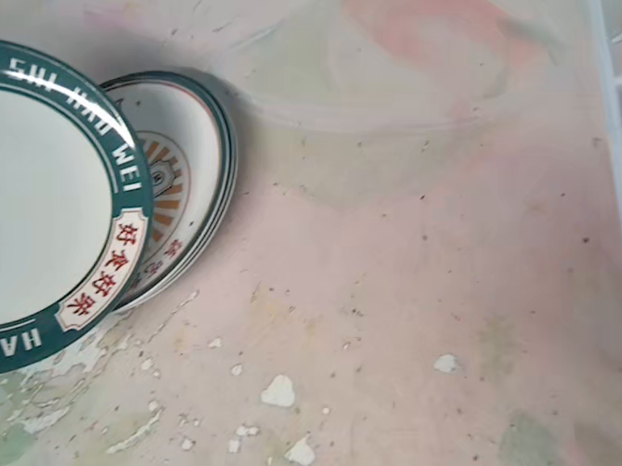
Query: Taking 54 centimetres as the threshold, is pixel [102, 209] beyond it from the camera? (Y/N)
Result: N.
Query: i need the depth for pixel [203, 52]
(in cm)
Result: 46.5
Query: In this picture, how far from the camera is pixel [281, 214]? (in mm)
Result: 381
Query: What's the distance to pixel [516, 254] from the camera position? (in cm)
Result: 31.5
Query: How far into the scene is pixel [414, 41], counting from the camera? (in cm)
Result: 39.8
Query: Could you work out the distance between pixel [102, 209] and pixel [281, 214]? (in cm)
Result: 11.1
